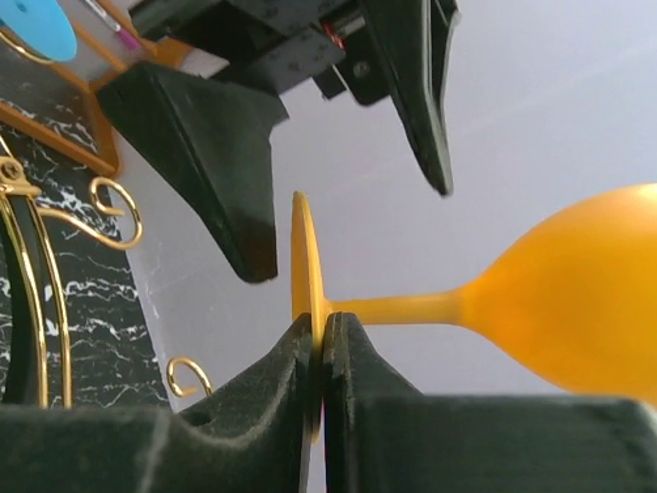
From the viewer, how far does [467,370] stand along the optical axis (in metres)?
0.67

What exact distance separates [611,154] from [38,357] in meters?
0.70

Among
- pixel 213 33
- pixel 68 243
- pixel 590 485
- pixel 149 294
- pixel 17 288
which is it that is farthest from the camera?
pixel 149 294

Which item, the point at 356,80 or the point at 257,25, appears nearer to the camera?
the point at 257,25

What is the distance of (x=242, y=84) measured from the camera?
0.21 metres

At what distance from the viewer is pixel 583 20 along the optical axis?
715 mm

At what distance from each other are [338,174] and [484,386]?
362 millimetres

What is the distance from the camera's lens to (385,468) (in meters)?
0.03

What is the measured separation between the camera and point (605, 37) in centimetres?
70.3

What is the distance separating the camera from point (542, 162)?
0.69 m

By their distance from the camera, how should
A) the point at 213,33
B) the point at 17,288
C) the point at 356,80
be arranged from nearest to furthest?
the point at 213,33 → the point at 17,288 → the point at 356,80

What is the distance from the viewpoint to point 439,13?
0.629ft

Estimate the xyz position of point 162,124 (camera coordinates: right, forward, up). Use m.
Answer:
(-0.051, 0.161, 0.037)

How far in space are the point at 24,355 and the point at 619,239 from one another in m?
0.23

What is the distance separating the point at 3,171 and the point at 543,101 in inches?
26.72

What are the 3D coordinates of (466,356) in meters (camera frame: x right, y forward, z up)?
(0.184, 0.673, -0.146)

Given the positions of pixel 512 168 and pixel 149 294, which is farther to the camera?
pixel 149 294

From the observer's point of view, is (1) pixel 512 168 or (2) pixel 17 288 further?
(1) pixel 512 168

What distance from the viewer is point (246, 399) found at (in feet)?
0.27

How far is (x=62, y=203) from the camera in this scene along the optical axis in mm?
714

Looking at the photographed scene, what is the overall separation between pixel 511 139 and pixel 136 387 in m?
0.61

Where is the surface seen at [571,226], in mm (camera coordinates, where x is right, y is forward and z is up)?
(76, 157, 6)

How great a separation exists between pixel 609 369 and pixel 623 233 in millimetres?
41
